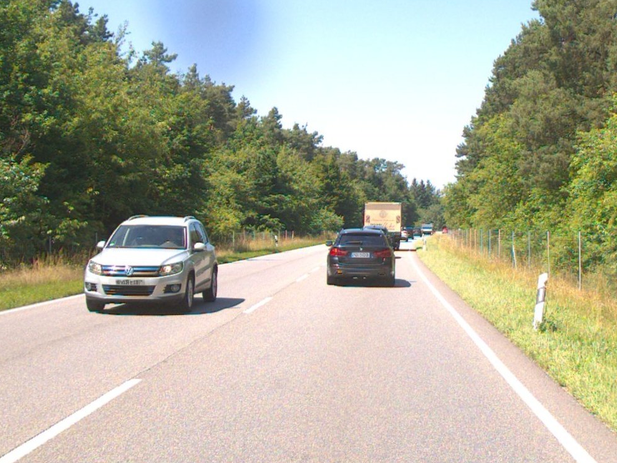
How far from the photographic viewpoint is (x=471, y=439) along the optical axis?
7.32 m

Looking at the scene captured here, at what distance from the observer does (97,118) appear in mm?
40706

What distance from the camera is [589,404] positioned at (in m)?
8.75

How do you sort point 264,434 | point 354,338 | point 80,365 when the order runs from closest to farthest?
point 264,434
point 80,365
point 354,338

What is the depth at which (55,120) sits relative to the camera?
3585cm

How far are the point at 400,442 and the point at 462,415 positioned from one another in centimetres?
110

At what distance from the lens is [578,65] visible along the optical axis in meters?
55.0

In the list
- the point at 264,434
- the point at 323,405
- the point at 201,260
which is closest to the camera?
the point at 264,434

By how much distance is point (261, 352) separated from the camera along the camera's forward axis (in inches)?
489

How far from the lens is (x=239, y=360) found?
11701 millimetres

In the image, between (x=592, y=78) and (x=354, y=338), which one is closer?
(x=354, y=338)

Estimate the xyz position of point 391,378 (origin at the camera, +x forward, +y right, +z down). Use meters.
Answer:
(10.39, 0.86, 1.45)

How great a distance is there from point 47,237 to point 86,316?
63.2 ft

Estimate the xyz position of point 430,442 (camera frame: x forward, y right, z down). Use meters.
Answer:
(7.29, 0.89, 1.47)

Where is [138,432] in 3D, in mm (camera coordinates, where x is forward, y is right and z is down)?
(7632, -1252, 1422)

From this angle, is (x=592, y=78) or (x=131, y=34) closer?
(x=131, y=34)

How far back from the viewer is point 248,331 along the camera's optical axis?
588 inches

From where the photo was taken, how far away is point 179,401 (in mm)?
9004

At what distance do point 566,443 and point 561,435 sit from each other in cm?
28

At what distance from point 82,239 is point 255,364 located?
1073 inches

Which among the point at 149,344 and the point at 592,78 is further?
the point at 592,78

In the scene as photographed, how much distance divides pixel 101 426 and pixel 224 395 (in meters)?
1.63

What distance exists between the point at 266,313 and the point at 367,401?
29.4ft
